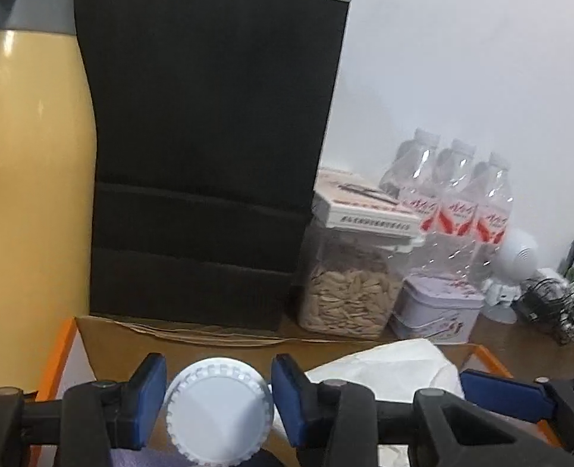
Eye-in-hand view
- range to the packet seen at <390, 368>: 215 mm
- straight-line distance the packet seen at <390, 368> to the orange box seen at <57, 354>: 182 mm
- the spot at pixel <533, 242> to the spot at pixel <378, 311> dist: 302 mm
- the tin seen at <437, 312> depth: 470 mm
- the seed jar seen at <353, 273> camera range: 439 mm
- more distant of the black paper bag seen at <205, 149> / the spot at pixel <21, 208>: the black paper bag seen at <205, 149>
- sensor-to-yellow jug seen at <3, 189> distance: 214 mm
